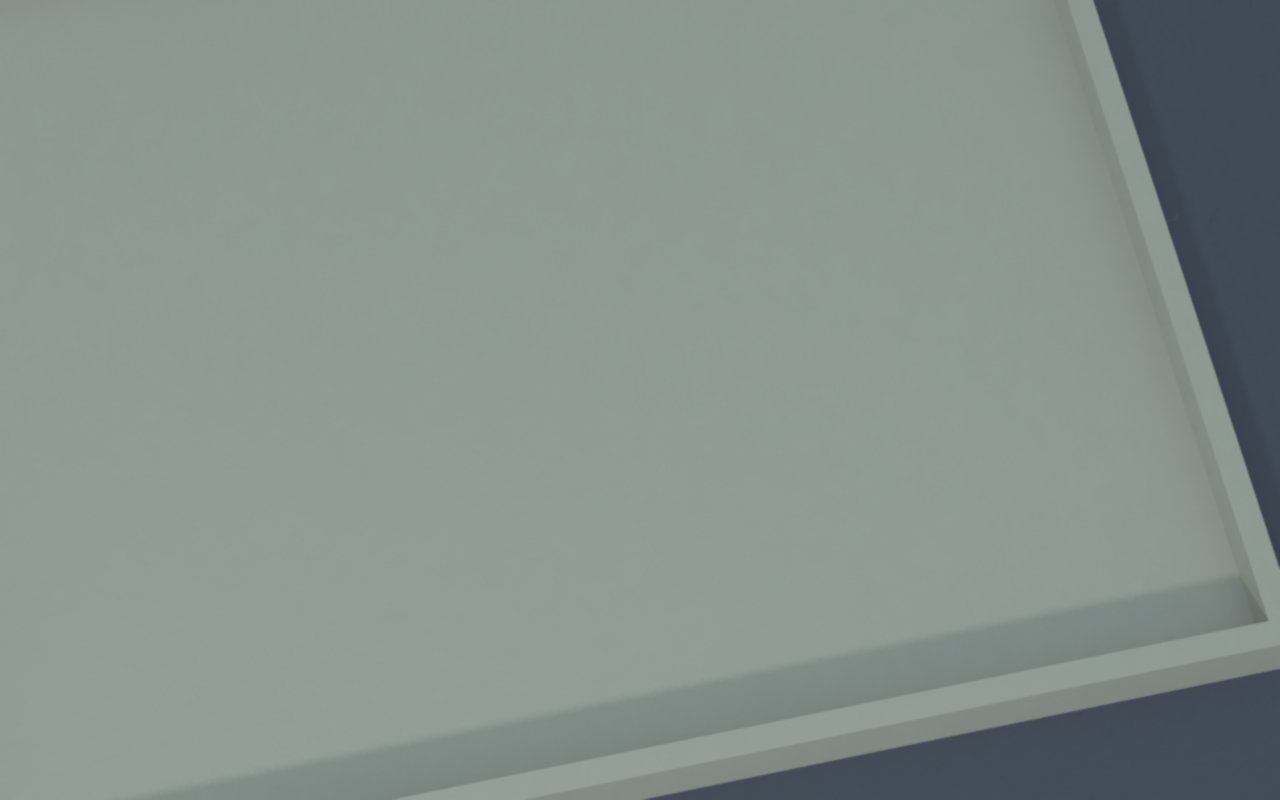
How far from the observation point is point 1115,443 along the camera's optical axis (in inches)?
31.54

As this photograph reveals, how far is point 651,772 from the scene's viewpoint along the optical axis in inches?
29.88

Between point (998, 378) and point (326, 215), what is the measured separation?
128 mm

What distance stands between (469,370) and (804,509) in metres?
0.066

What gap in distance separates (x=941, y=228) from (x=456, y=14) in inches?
3.98

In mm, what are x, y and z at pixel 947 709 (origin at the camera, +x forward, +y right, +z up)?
(767, 54, -54)

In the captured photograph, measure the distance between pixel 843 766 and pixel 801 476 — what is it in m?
0.055

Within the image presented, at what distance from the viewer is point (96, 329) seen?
802mm

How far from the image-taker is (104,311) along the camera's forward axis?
80.4cm

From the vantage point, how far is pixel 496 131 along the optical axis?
2.704ft

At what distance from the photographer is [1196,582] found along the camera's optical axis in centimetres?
78.9

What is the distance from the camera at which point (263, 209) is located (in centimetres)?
81.5

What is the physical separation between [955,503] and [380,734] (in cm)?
11.2

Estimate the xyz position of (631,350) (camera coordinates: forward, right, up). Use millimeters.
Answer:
(805, -2, 9)

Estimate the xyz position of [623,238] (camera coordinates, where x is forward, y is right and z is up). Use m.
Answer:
(0.815, -0.003, 0.030)

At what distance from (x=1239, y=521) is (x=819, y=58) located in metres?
0.123

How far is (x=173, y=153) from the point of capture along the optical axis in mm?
819

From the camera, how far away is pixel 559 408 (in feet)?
2.622
